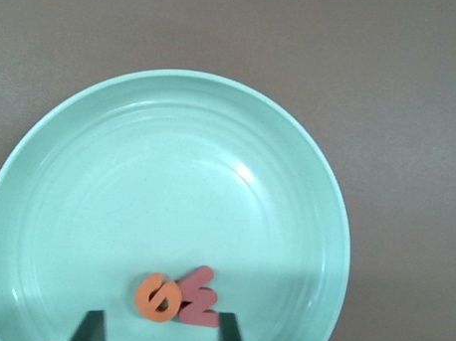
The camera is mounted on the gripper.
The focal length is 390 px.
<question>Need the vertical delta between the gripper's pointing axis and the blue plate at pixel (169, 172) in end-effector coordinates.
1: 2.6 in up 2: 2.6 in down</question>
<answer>1</answer>
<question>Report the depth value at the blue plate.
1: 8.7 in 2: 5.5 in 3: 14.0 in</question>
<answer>1</answer>
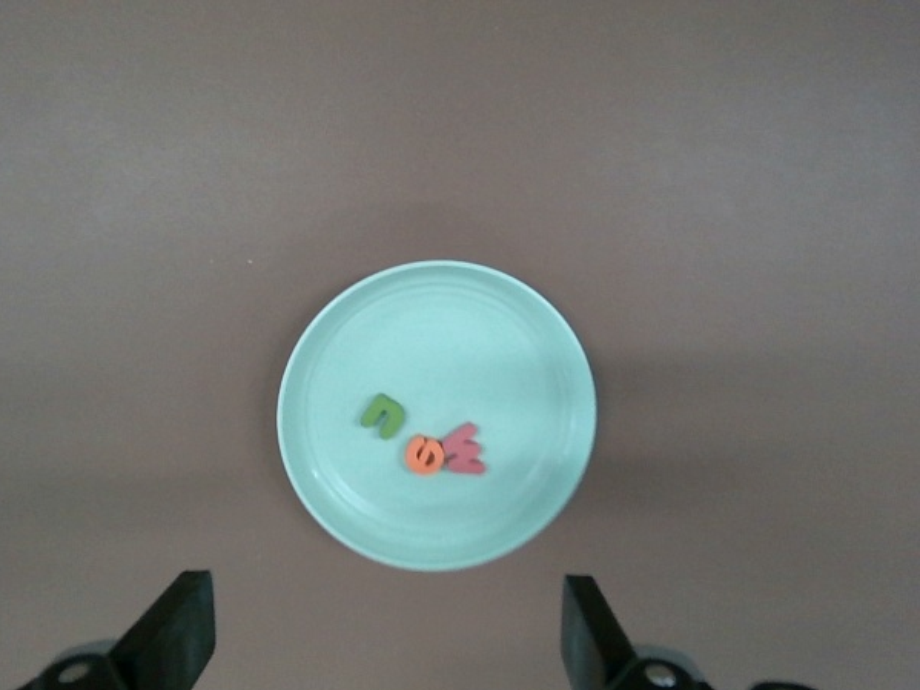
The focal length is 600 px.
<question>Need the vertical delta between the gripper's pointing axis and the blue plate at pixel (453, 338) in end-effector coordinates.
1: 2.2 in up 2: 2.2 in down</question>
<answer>1</answer>
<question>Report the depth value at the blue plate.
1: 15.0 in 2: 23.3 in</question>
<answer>1</answer>
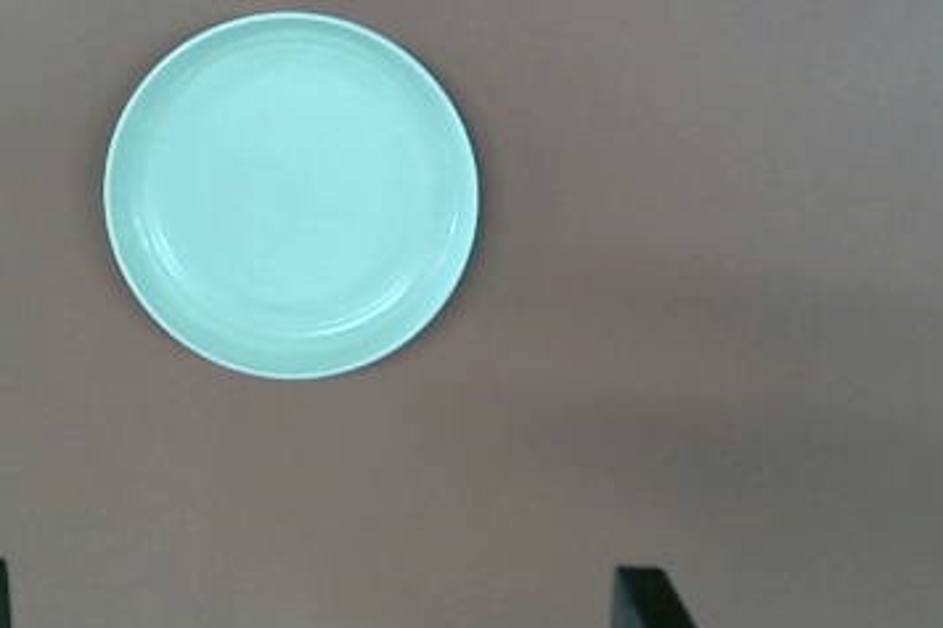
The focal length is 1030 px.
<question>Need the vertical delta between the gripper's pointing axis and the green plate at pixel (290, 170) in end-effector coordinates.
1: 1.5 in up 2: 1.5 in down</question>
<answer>1</answer>
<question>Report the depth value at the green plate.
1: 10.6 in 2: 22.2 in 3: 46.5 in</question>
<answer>2</answer>
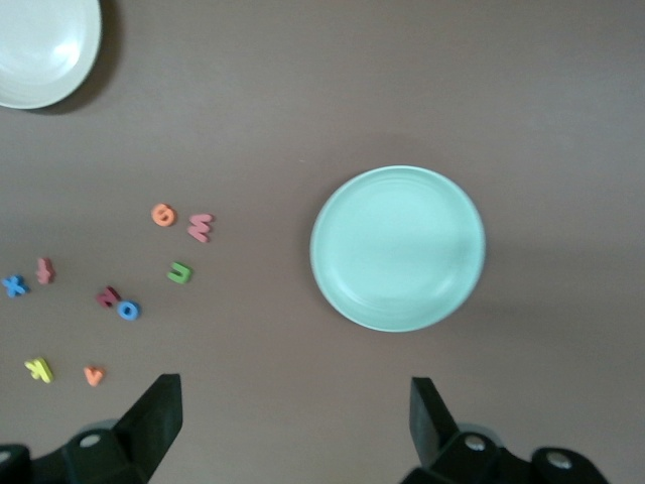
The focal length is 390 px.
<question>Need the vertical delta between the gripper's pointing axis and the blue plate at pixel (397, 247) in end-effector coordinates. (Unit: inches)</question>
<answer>0.7 in up</answer>
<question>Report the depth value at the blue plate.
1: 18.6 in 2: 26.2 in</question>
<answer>1</answer>
